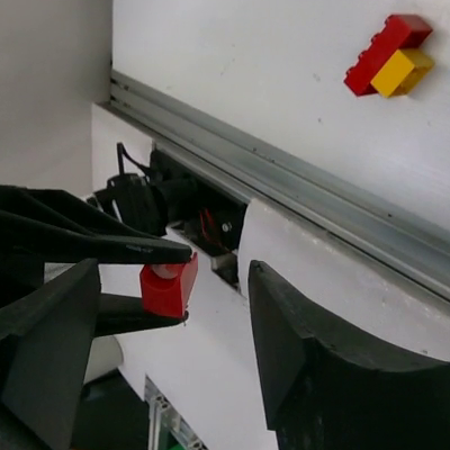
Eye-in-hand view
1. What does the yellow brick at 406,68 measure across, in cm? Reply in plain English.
To grasp the yellow brick at 406,68, the gripper must open about 4 cm.
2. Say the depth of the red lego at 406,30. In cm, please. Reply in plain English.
The distance from the camera to the red lego at 406,30 is 31 cm.
